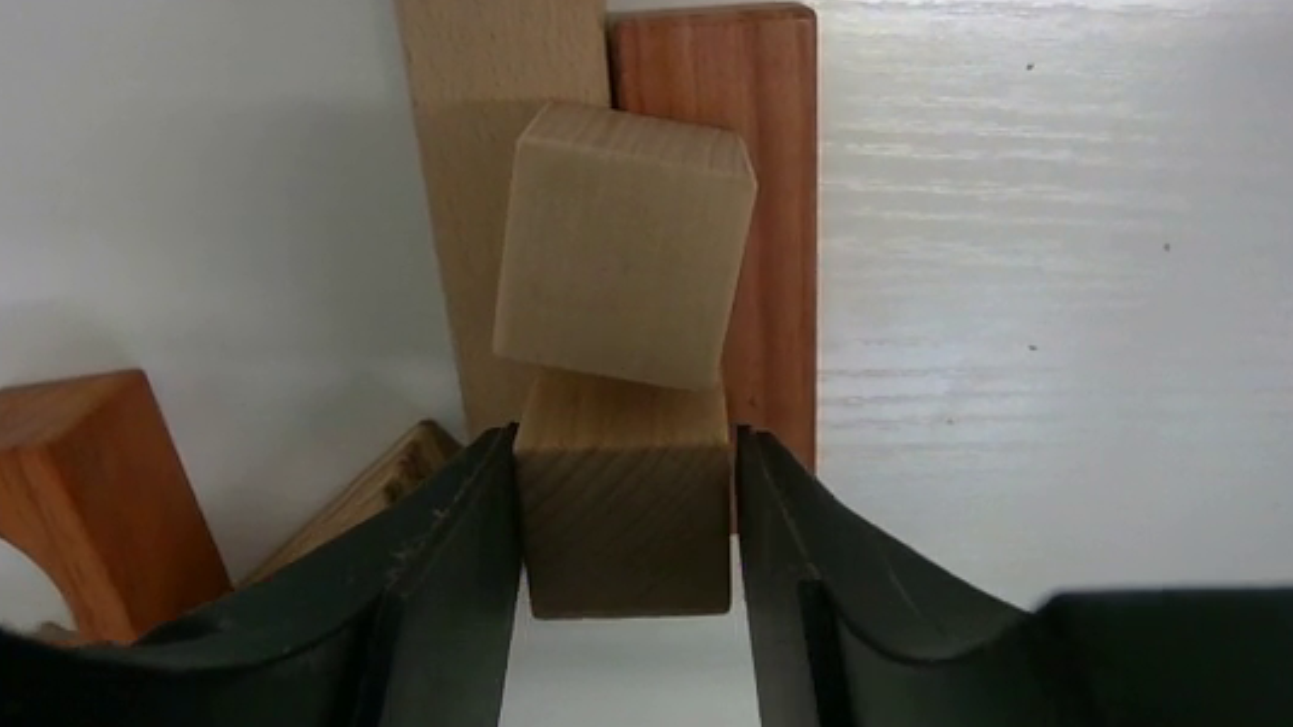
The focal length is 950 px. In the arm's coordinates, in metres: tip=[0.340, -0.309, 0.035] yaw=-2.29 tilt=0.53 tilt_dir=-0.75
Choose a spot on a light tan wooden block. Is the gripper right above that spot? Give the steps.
Light tan wooden block: pixel (624, 537)
Where the gripper would land: (626, 449)
Offset right in the image ≈ 0.001 m
Offset up in the image ≈ -0.002 m
Image right, in the arm's axes = (cos(yaw), sin(yaw)) = (cos(-2.29), sin(-2.29)) = (-0.659, -0.752)
Image up, in the arm's axes = (-sin(yaw), cos(yaw)) = (0.752, -0.659)
Move = offset right · image right + offset up · image up = 0.001 · (-0.659, -0.752) + (-0.002) · (0.752, -0.659) = (-0.002, 0.001) m
Goal = tip + move = (0.340, -0.309) + (-0.002, 0.001) = (0.338, -0.308) m
Distance to move = √((-0.002)² + 0.001²) = 0.002 m
Lined up (within 0.02 m)? 0.002 < 0.02, so yes
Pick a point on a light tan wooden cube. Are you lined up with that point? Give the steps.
Light tan wooden cube: pixel (624, 247)
Where the gripper would land: (626, 449)
Offset right in the image ≈ 0.002 m
Offset up in the image ≈ 0.039 m
Image right, in the arm's axes = (cos(yaw), sin(yaw)) = (cos(-2.29), sin(-2.29)) = (-0.659, -0.752)
Image up, in the arm's axes = (-sin(yaw), cos(yaw)) = (0.752, -0.659)
Move = offset right · image right + offset up · image up = 0.002 · (-0.659, -0.752) + 0.039 · (0.752, -0.659) = (0.028, -0.027) m
Goal = tip + move = (0.340, -0.309) + (0.028, -0.027) = (0.368, -0.336) m
Distance to move = √(0.028² + (-0.027)²) = 0.039 m
Lined up (within 0.02 m)? 0.039 ≥ 0.02, so no
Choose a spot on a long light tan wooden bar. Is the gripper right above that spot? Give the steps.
Long light tan wooden bar: pixel (479, 66)
Where the gripper would land: (626, 449)
Offset right in the image ≈ -0.020 m
Offset up in the image ≈ 0.058 m
Image right, in the arm's axes = (cos(yaw), sin(yaw)) = (cos(-2.29), sin(-2.29)) = (-0.659, -0.752)
Image up, in the arm's axes = (-sin(yaw), cos(yaw)) = (0.752, -0.659)
Move = offset right · image right + offset up · image up = -0.020 · (-0.659, -0.752) + 0.058 · (0.752, -0.659) = (0.057, -0.023) m
Goal = tip + move = (0.340, -0.309) + (0.057, -0.023) = (0.397, -0.332) m
Distance to move = √(0.057² + (-0.023)²) = 0.061 m
Lined up (within 0.02 m)? 0.061 ≥ 0.02, so no
